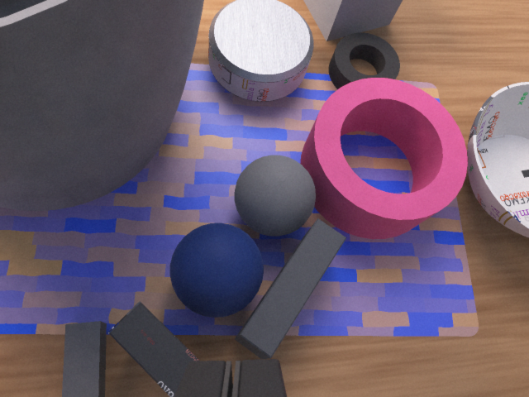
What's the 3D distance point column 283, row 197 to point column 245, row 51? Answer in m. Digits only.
0.131
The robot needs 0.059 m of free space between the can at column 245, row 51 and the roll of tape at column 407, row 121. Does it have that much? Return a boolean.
false
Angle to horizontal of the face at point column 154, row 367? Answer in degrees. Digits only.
0
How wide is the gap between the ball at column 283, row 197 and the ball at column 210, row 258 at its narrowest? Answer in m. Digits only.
0.008
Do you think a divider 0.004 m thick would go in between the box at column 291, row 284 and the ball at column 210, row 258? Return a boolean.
true
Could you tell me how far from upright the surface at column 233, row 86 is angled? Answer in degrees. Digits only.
0
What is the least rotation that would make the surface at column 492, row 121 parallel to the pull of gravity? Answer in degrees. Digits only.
31
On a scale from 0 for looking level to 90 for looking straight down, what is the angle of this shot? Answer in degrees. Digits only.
68
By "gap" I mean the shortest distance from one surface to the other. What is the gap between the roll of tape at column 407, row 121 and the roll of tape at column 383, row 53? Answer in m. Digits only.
0.011
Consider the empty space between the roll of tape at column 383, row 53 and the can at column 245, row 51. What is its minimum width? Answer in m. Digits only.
0.021
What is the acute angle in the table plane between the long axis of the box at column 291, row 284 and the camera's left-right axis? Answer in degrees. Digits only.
56
